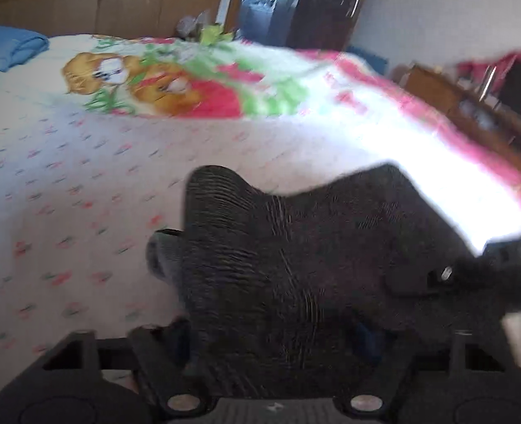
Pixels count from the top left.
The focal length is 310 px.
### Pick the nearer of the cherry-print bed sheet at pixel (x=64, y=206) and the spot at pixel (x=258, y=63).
The cherry-print bed sheet at pixel (x=64, y=206)

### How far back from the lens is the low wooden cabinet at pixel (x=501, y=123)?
113.9 centimeters

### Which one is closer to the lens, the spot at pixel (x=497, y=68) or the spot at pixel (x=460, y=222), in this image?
The spot at pixel (x=460, y=222)

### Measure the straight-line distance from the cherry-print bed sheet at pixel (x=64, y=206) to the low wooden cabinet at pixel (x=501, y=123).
167.7 centimeters

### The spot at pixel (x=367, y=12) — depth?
212.8 centimeters

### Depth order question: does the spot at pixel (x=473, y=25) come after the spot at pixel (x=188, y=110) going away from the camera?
Yep

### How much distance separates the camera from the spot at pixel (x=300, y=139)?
44.5 centimeters

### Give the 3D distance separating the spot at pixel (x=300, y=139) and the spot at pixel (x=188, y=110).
17.4 centimeters

